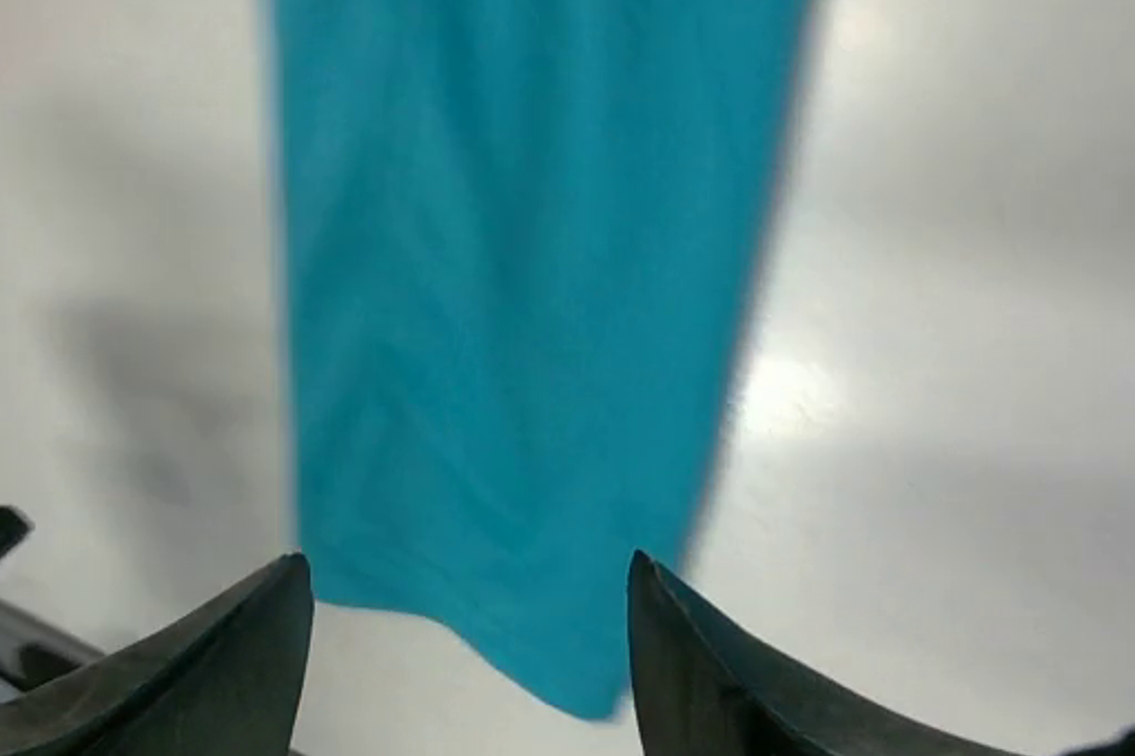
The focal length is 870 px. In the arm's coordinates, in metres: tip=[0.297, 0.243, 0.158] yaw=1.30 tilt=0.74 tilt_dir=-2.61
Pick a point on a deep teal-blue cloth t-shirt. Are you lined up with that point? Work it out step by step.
Deep teal-blue cloth t-shirt: at (530, 129)
Spot straight below the gripper: (753, 378)
Gap right in the image: about -0.075 m
Gap up in the image: about 0.069 m
Image right, in the arm's axes = (cos(yaw), sin(yaw)) = (cos(1.30), sin(1.30)) = (0.267, 0.964)
Image up, in the arm's axes = (-sin(yaw), cos(yaw)) = (-0.964, 0.267)
Move = gap right * image right + gap up * image up = -0.075 * (0.267, 0.964) + 0.069 * (-0.964, 0.267) = (-0.087, -0.054) m
Target = tip + move = (0.297, 0.243) + (-0.087, -0.054) = (0.210, 0.189) m
Length of the move = sqrt((-0.087)^2 + (-0.054)^2) = 0.102 m
Lined up (within 0.02 m)? 0.102 >= 0.02, so no
